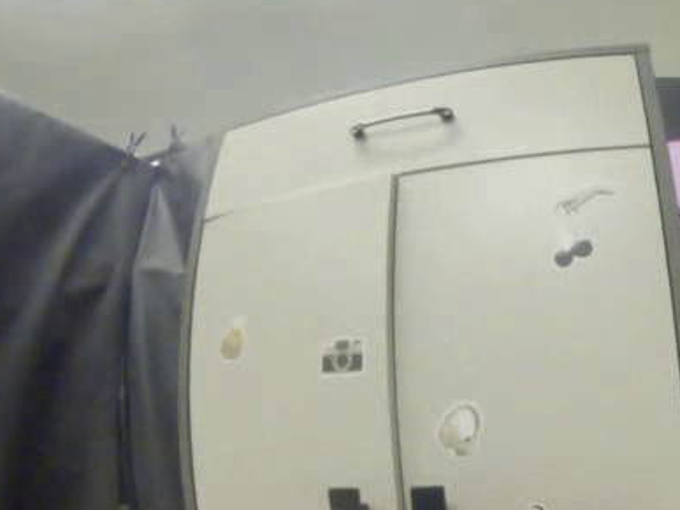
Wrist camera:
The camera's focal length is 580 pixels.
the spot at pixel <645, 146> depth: 493 millimeters
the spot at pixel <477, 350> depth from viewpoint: 473 millimeters
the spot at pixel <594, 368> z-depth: 419 millimeters
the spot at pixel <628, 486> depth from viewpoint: 366 millimeters
